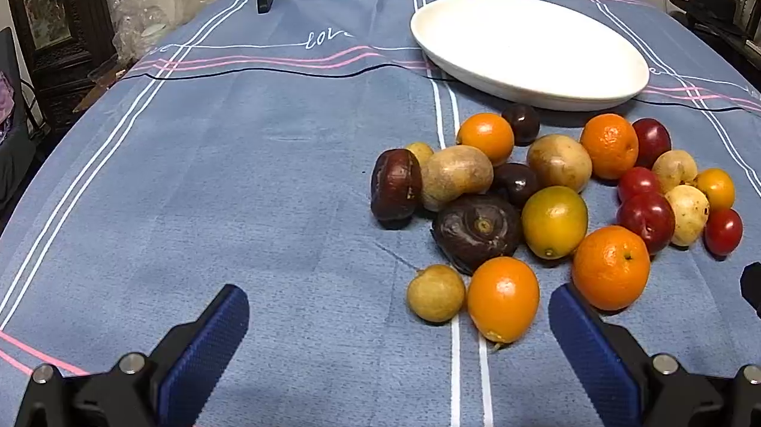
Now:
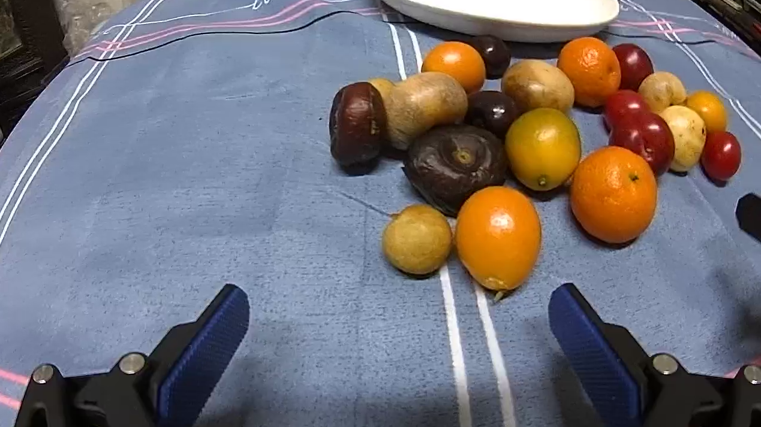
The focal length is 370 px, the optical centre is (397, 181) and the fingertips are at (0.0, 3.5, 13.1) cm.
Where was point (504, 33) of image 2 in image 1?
[537, 101]
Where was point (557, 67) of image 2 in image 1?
[579, 142]
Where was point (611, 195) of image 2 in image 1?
[605, 271]
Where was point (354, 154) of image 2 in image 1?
[391, 213]
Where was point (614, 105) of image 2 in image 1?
[628, 180]
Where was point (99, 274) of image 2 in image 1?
[153, 286]
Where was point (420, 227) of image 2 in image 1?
[440, 285]
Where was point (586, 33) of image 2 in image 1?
[615, 104]
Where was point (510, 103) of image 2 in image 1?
[532, 177]
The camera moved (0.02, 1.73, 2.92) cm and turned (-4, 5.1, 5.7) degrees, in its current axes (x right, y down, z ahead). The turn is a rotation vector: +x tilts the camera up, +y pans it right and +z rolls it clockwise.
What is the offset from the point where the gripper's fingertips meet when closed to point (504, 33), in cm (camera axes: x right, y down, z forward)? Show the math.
Match in image 1: (537, 101)
Lens distortion: too large to triangulate
Estimated depth ≈ 24.6 cm
Right of the camera ≈ 7.8 cm
Down from the camera ≈ -10.8 cm
From the fingertips = (right, down, depth) − fingertips = (7.8, -10.8, 24.6) − (0.0, 3.5, 13.1) = (7.8, -14.3, 11.5) cm
If I closed now, would that point be between the fingertips? no
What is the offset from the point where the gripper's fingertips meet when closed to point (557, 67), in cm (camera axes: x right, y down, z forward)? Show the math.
Match in image 1: (579, 142)
Lens distortion: too large to triangulate
Estimated depth ≈ 20.1 cm
Right of the camera ≈ 9.7 cm
Down from the camera ≈ -6.8 cm
From the fingertips = (right, down, depth) − fingertips = (9.7, -6.8, 20.1) − (0.0, 3.5, 13.1) = (9.7, -10.3, 7.0) cm
If I closed now, would that point be between the fingertips? no
